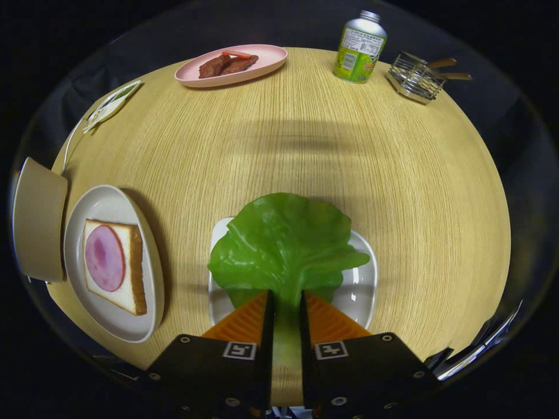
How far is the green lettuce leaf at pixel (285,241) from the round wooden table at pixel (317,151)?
Just about 4.7 inches.

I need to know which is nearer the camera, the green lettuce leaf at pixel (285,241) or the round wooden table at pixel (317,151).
The nearer one is the green lettuce leaf.

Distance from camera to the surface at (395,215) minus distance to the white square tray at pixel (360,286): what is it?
1.0 inches farther.

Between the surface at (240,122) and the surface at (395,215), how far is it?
About 8.5 inches apart.

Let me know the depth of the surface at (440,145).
7.9 inches or so.

